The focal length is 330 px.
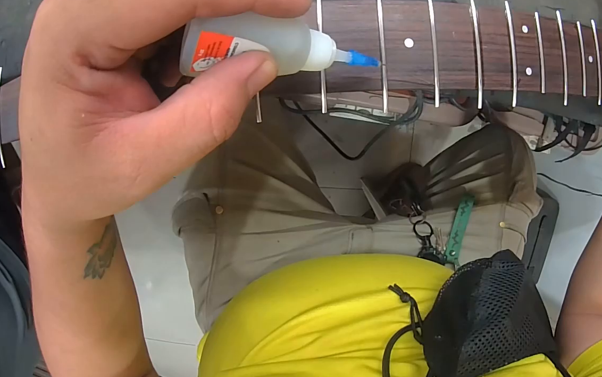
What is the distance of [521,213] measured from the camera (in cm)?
43.4

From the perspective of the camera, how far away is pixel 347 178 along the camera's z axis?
0.976m

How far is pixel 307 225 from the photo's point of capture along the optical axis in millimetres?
413

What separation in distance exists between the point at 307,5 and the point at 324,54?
0.025 m

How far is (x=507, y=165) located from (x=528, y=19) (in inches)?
13.94

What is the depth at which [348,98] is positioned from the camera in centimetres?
52.8

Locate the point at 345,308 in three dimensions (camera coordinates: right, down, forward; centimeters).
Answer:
(3.5, 10.7, 27.8)

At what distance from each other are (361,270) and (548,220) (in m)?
0.791

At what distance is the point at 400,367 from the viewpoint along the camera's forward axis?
0.214m

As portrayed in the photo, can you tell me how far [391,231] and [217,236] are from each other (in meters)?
0.229

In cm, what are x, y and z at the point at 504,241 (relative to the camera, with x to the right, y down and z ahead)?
(29.9, 8.4, 41.7)

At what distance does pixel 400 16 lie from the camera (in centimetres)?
15.2

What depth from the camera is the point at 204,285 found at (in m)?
0.399

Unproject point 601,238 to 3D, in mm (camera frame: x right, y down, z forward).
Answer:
(297, 58, 224)

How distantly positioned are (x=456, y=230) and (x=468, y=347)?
26.8 cm

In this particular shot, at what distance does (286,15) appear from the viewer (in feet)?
0.345

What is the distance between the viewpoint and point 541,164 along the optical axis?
28.49 inches
